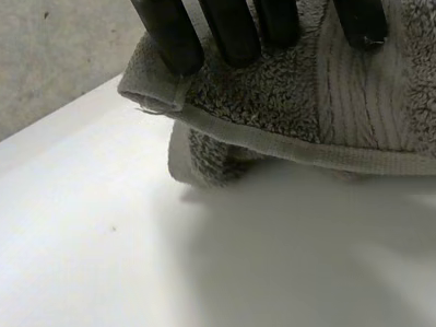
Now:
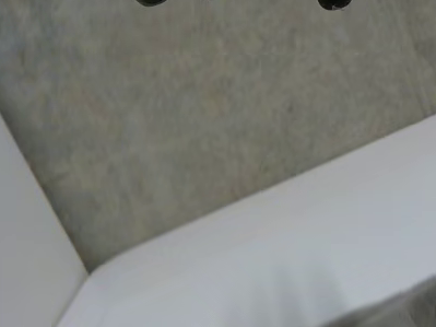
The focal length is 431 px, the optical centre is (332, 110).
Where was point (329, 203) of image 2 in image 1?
[102, 117]
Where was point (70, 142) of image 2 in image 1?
out of view
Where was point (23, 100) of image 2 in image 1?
out of view
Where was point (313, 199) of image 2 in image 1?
[85, 117]
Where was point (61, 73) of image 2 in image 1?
out of view
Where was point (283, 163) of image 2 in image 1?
[53, 86]
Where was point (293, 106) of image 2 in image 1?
[49, 11]
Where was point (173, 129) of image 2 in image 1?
out of view
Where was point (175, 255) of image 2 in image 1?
out of view
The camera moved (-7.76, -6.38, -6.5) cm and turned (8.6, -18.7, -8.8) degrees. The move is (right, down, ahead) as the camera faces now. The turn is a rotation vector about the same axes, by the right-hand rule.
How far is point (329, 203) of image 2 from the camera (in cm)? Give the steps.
Same point in image 1: (102, 117)
Lens distortion: small
Without the rotation = (102, 117) rotated by (-8.6, 18.7, 8.8) degrees = (256, 157)
Shift in x = 256 − 329 = -73 px
Pixels from centre = 256 − 332 = -76 px
Depth = (focal length × move right − pixels from centre × move ahead) ÷ shift = (431 × (-7.76) − (-76) × (-6.5)) ÷ (-73) = (-3344.56 − 494) ÷ (-73) = -3838.56 ÷ (-73) = 52.6 cm
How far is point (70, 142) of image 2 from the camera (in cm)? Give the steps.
Same point in image 1: out of view, so can't triangulate
Depth by eye ≈ 59.0 cm
